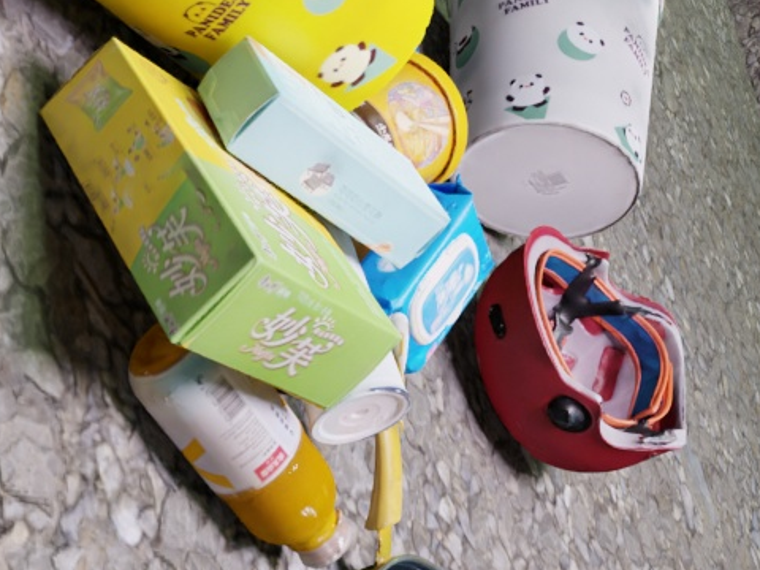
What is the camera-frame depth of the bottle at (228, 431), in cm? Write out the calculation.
Edges: (152, 325), (342, 557)
True span across the line of sight ≈ 18.4 cm
Apparent span = √((342 − 152)² + (557 − 325)²) = 300 px
Focal length ≈ 1450 px
Depth = focal length × true span / apparent span = 1450 × 18.4 / 300 = 88.9 cm
